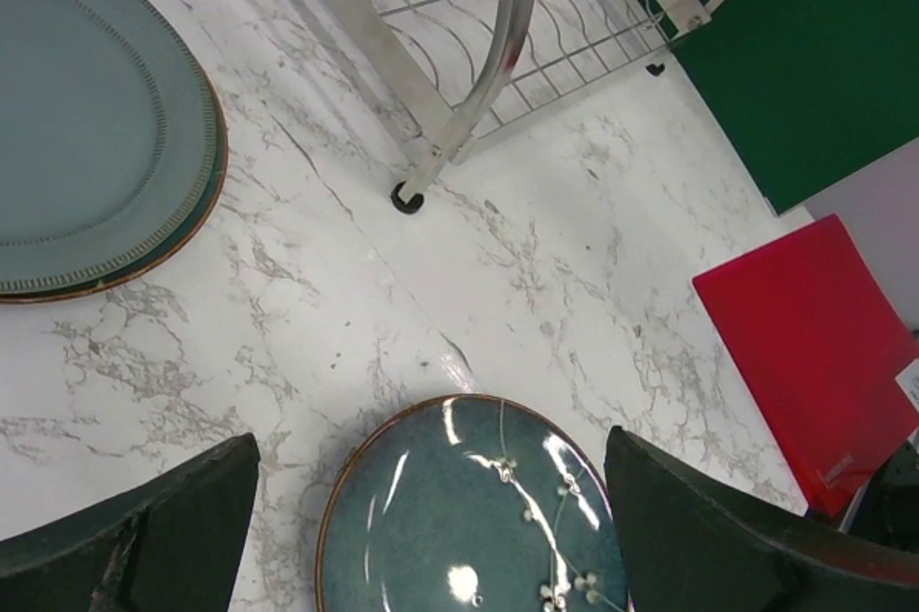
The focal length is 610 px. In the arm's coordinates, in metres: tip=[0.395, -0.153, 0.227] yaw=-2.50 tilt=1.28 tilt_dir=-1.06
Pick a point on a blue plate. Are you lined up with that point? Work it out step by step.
Blue plate: pixel (76, 123)
Going straight down, the gripper lands at: (275, 533)
Error right in the image ≈ -0.135 m
Error up in the image ≈ 0.208 m
Image right, in the arm's axes = (cos(yaw), sin(yaw)) = (cos(-2.50), sin(-2.50)) = (-0.801, -0.598)
Image up, in the arm's axes = (-sin(yaw), cos(yaw)) = (0.598, -0.801)
Move = error right × image right + error up × image up = -0.135 × (-0.801, -0.598) + 0.208 × (0.598, -0.801) = (0.233, -0.086) m
Goal = tip + move = (0.395, -0.153) + (0.233, -0.086) = (0.628, -0.239) m
Length of the move = √(0.233² + (-0.086)²) = 0.248 m
Lined up (within 0.02 m)? 0.248 ≥ 0.02, so no
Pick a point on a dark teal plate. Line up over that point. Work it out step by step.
Dark teal plate: pixel (473, 595)
Going straight down, the gripper lands at: (275, 533)
Error right in the image ≈ 0.122 m
Error up in the image ≈ -0.032 m
Image right, in the arm's axes = (cos(yaw), sin(yaw)) = (cos(-2.50), sin(-2.50)) = (-0.801, -0.598)
Image up, in the arm's axes = (-sin(yaw), cos(yaw)) = (0.598, -0.801)
Move = error right × image right + error up × image up = 0.122 × (-0.801, -0.598) + (-0.032) × (0.598, -0.801) = (-0.117, -0.047) m
Goal = tip + move = (0.395, -0.153) + (-0.117, -0.047) = (0.278, -0.200) m
Length of the move = √((-0.117)² + (-0.047)²) = 0.126 m
Lined up before the move (within 0.02 m)? 0.126 ≥ 0.02, so no
